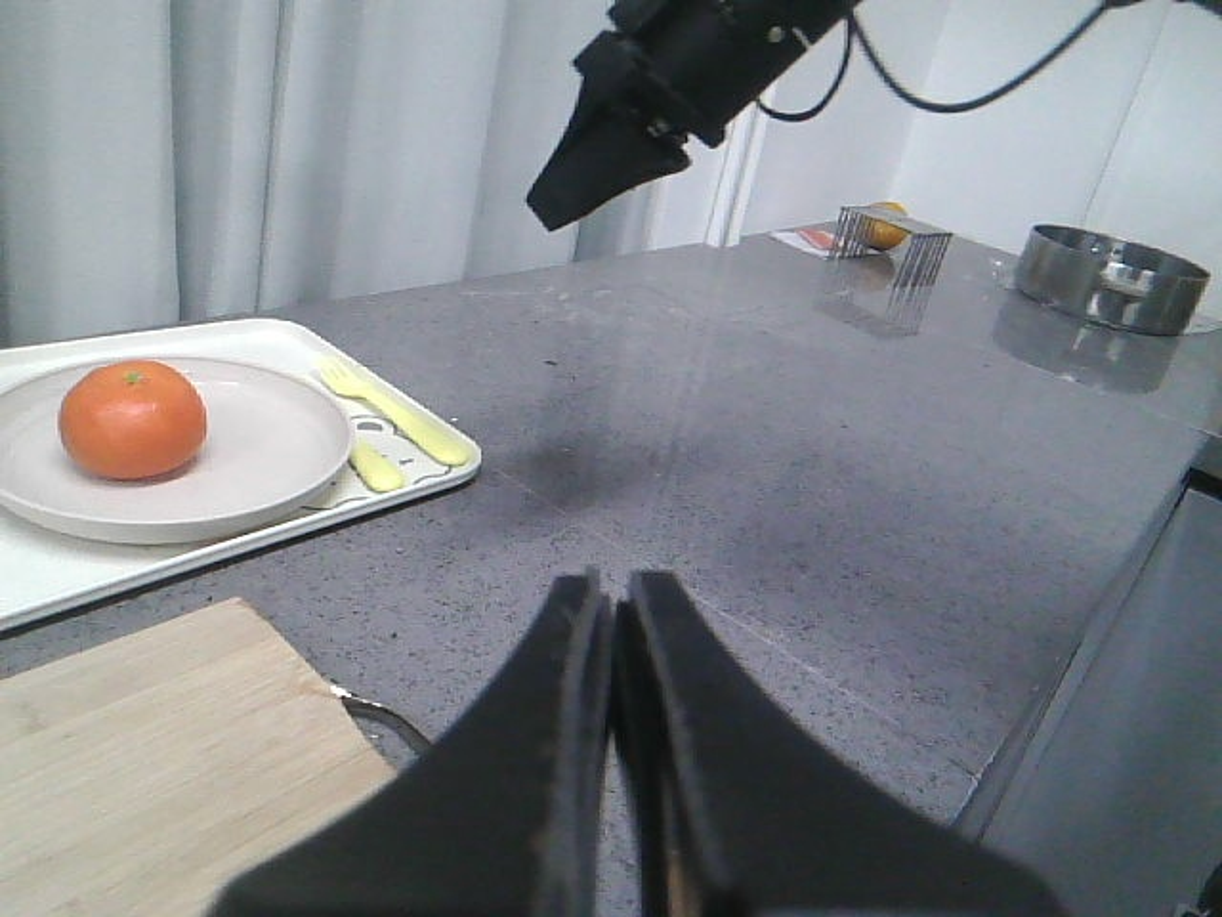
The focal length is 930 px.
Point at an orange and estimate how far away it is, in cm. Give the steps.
Position in the image: (132, 419)
Edges: (133, 360), (133, 480)
Size in the image = 480 - 360 = 120 px
True size ~ 6.6 cm
Depth = focal length * true size / size in the image = 930 * 6.6 / 120 = 51.1 cm
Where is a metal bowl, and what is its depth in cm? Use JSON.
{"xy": [1112, 277], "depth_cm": 125.8}
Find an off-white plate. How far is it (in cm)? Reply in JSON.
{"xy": [289, 461], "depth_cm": 57.7}
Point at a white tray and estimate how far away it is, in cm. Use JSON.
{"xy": [231, 545], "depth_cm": 47.5}
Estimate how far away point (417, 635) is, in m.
0.462
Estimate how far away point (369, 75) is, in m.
0.795
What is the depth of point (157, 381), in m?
0.512
